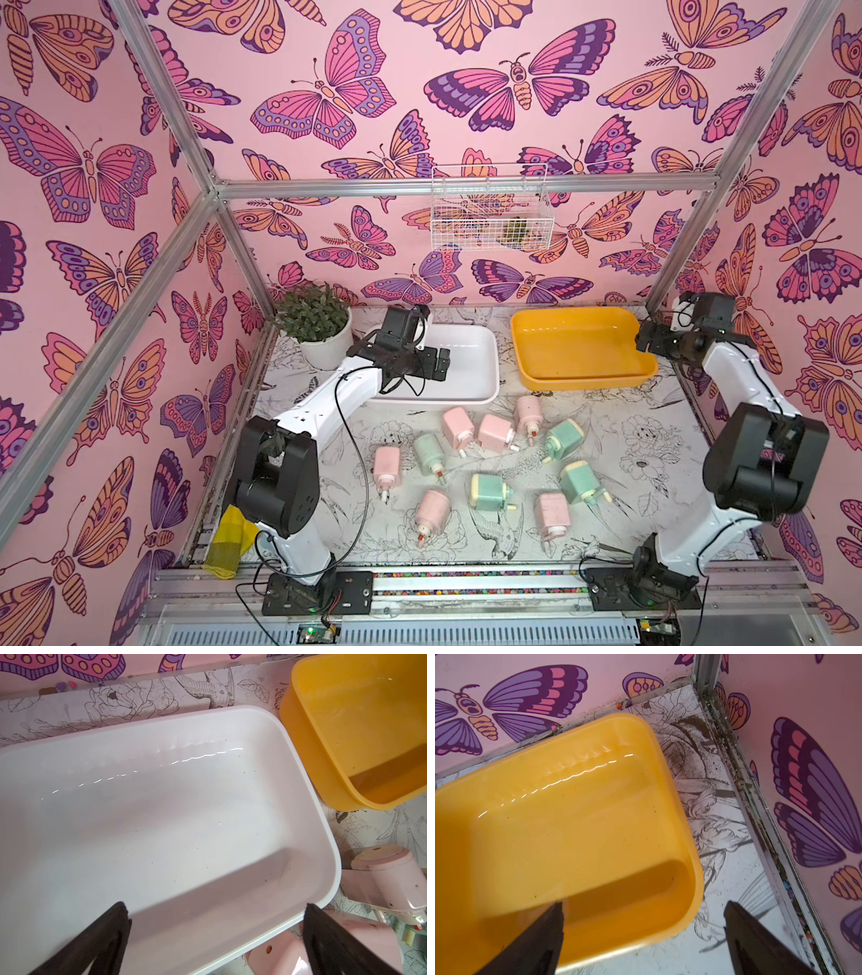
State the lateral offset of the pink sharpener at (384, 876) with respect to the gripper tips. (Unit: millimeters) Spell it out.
right one hundred ninety-six millimetres
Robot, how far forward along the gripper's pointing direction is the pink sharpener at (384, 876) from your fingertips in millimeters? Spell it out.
ninety-one millimetres
